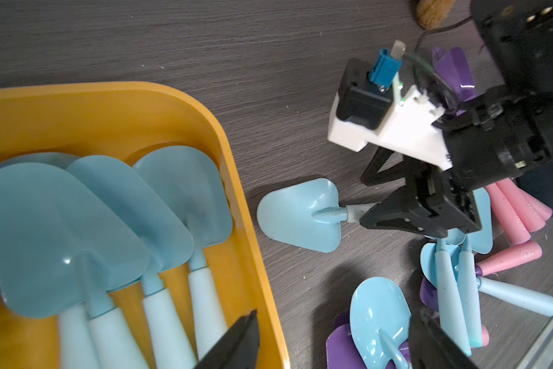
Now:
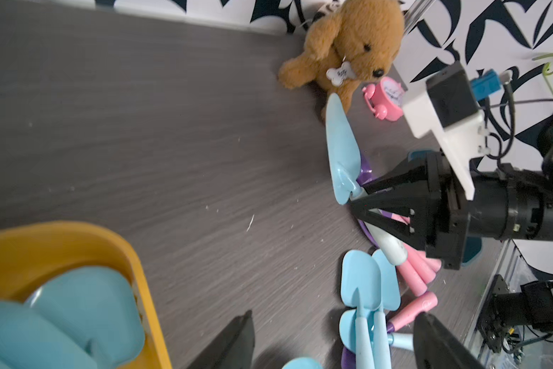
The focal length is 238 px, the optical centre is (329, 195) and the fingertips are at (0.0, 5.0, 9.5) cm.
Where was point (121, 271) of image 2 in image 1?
[209, 154]
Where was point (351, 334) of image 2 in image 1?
[431, 267]
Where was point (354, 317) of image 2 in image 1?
[433, 250]
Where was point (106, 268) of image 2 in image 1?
[196, 150]
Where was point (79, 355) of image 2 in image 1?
[178, 225]
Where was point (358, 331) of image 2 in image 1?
[439, 266]
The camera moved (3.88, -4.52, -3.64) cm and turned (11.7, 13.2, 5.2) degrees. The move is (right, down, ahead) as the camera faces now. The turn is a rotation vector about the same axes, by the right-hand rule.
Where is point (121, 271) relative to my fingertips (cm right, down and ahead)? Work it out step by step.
In image 1: (209, 154)
Lens distortion: small, but non-square pixels can throw off triangulation
Depth by eye ≈ 21.1 cm
Right of the camera ≈ -18.5 cm
Down from the camera ≈ 6.3 cm
From the fingertips = (right, down, depth) - fingertips = (-18.5, 6.3, 21.1) - (0.0, 5.0, 9.5) = (-18.5, 1.3, 11.6) cm
Is that point where the fingertips would close? no
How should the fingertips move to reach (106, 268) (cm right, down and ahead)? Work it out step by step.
In image 1: (196, 150)
Lens distortion: small, but non-square pixels can throw off triangulation
Depth by eye ≈ 20.6 cm
Right of the camera ≈ -19.4 cm
Down from the camera ≈ 5.9 cm
From the fingertips = (right, down, depth) - fingertips = (-19.4, 5.9, 20.6) - (0.0, 5.0, 9.5) = (-19.4, 0.9, 11.1) cm
Is that point where the fingertips would close? no
